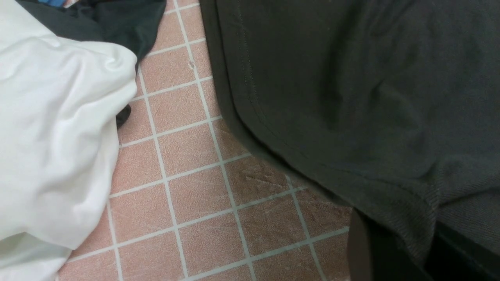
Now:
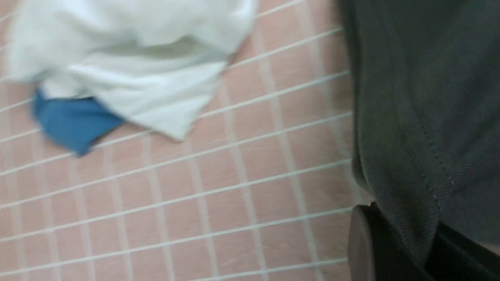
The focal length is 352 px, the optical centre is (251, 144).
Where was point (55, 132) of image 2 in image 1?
out of view
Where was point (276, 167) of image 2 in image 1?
out of view
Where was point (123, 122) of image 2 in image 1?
out of view
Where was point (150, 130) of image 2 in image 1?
out of view
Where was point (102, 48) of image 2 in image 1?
out of view
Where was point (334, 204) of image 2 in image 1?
out of view
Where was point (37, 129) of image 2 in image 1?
out of view
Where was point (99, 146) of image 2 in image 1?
out of view
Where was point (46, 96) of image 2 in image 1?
out of view
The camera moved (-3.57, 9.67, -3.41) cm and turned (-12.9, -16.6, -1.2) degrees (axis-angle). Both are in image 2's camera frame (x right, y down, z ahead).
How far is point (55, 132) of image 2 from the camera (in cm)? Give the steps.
In image 1: out of view, so can't triangulate
Estimated depth: about 38.7 cm
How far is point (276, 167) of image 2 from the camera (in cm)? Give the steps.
In image 1: out of view, so can't triangulate
Estimated depth: about 32.2 cm
